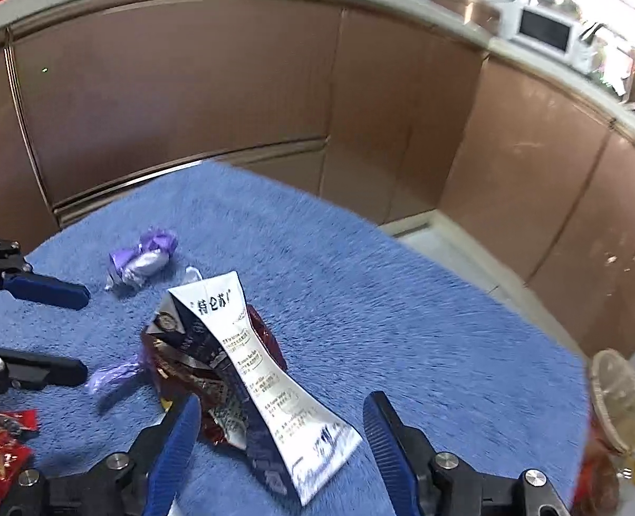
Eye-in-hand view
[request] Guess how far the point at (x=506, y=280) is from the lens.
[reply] Roughly 101.9 cm.
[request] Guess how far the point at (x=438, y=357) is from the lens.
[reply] Roughly 24.0 cm.
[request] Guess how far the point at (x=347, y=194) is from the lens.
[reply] Roughly 85.5 cm.
